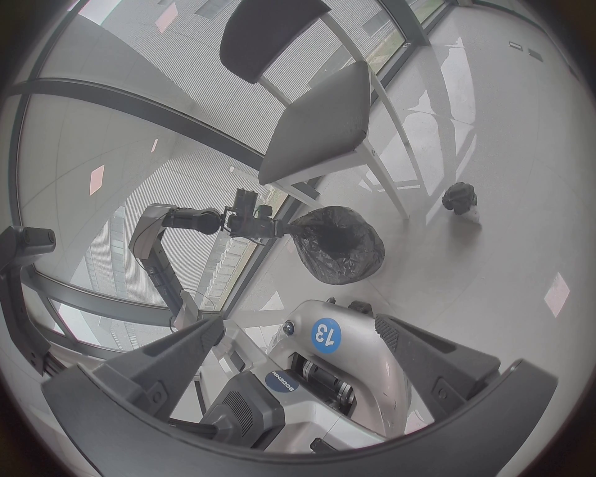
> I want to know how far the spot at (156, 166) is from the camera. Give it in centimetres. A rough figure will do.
It's 59cm away.
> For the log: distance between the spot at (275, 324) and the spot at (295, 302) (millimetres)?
The distance is about 227mm.
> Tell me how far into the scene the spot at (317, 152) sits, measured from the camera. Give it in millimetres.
Estimated at 310mm.
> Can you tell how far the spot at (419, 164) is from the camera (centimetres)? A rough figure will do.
About 51cm.
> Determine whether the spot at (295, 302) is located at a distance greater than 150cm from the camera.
nope
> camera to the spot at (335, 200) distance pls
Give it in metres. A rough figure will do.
It's 0.80m away.
